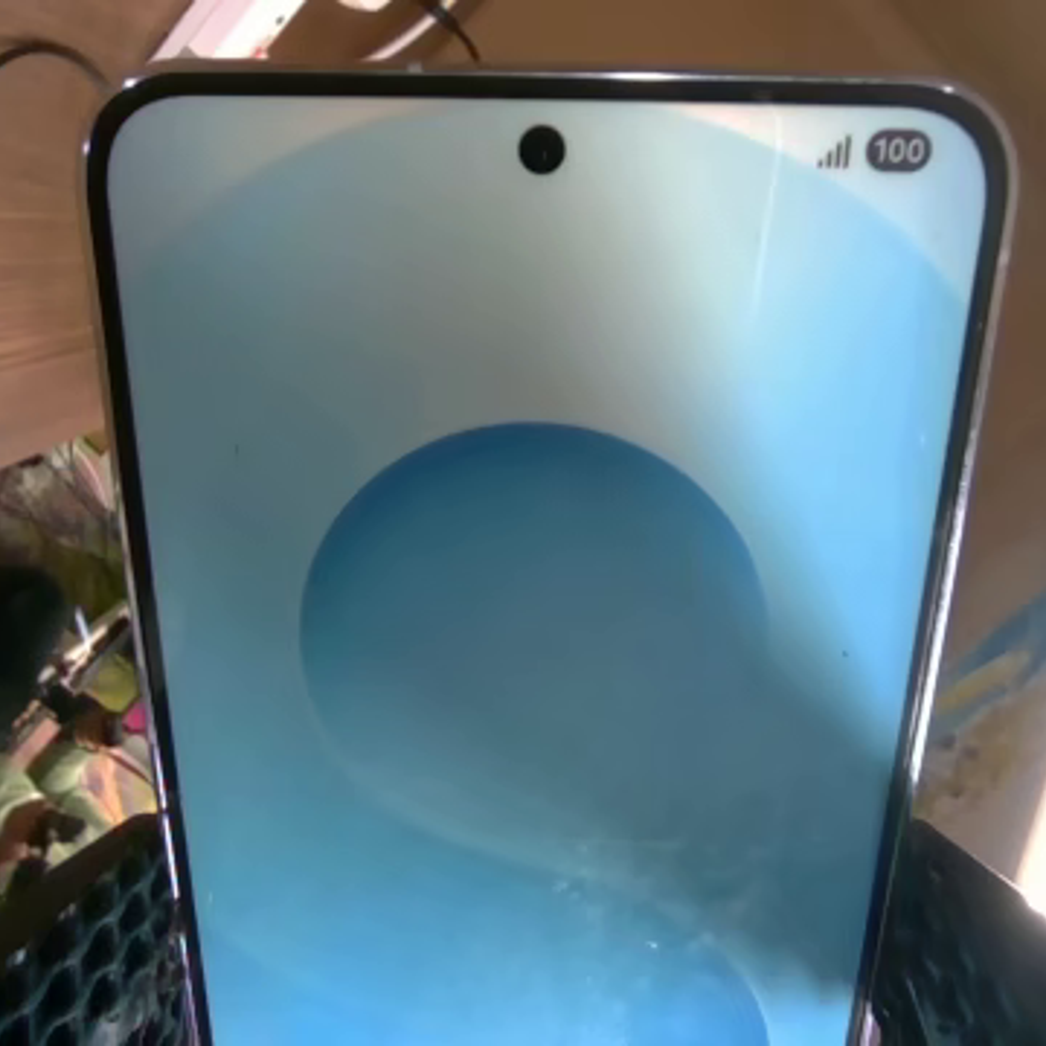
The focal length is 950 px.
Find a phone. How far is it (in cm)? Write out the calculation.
Location: (544, 323)
Edges: (133, 553), (949, 568)
Apparent size = sqrt((949 - 133)^2 + (568 - 553)^2) = 816 px
Physical size: about 6.8 cm
Depth = focal length * physical size / apparent size = 950 * 6.8 / 816 = 7.9 cm
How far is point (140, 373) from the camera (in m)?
0.075
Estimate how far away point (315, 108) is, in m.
0.069
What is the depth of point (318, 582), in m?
0.080
